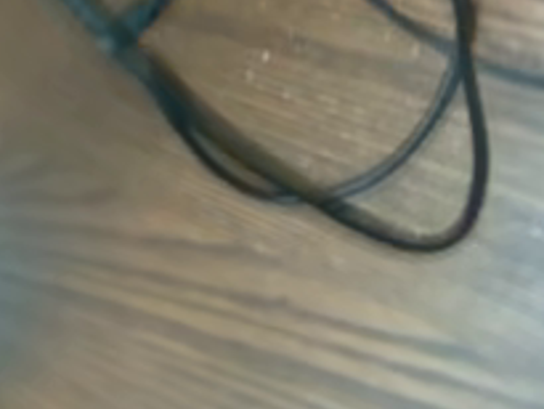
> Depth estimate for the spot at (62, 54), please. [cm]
43.0 cm from the camera.
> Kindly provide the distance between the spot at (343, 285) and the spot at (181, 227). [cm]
I get 8.2 cm.
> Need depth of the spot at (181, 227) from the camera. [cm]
Roughly 38.9 cm.
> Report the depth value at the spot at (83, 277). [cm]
About 42.0 cm from the camera.
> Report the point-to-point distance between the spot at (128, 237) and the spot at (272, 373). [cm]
Straight line: 9.6 cm.
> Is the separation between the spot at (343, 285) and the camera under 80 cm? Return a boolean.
True
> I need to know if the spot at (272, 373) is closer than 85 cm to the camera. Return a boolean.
True
